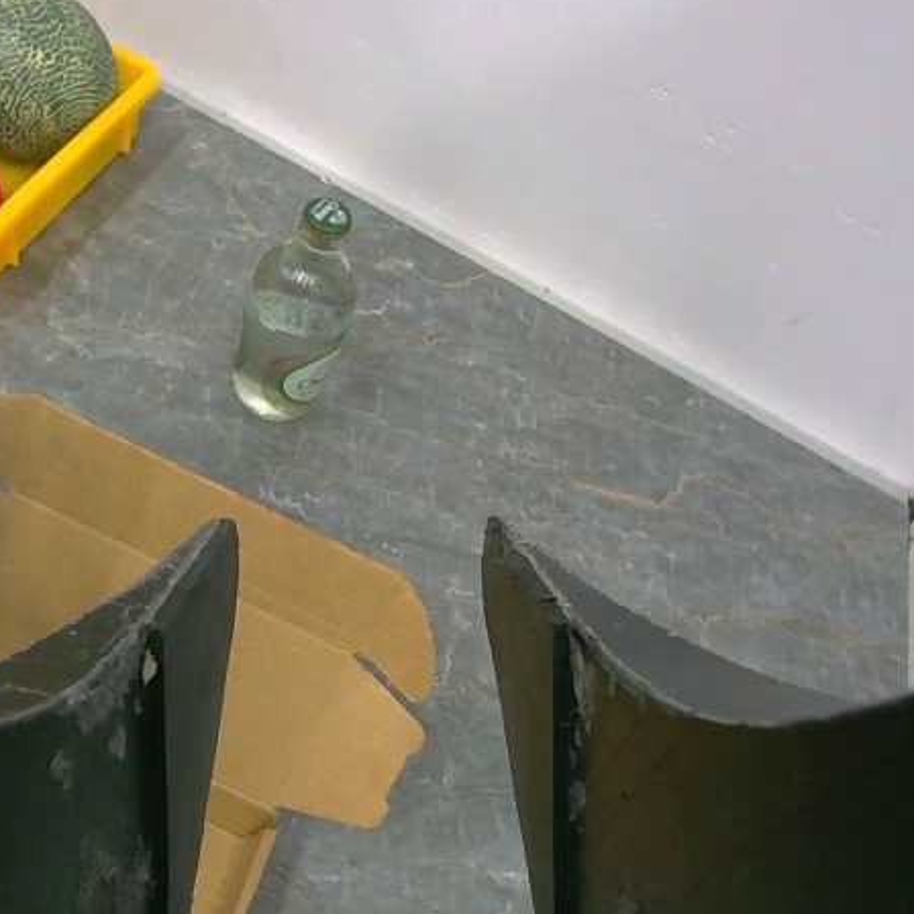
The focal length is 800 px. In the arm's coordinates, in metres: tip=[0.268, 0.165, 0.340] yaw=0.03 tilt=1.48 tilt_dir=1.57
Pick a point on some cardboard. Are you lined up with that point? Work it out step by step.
Cardboard: at (3, 566)
Going straight down, the gripper lands at: (199, 823)
Error right in the picture ~ -0.106 m
Error up in the picture ~ 0.091 m
Picture right, in the arm's axes = (cos(yaw), sin(yaw)) = (cos(0.03), sin(0.03)) = (1.000, 0.030)
Picture up, in the arm's axes = (-sin(yaw), cos(yaw)) = (-0.030, 1.000)
Move = error right * picture right + error up * picture up = -0.106 * (1.000, 0.030) + 0.091 * (-0.030, 1.000) = (-0.109, 0.088) m
Target = tip + move = (0.268, 0.165) + (-0.109, 0.088) = (0.159, 0.253) m
Distance to move = sqrt((-0.109)**2 + 0.088**2) = 0.140 m
Lined up (within 0.02 m)? 0.140 >= 0.02, so no
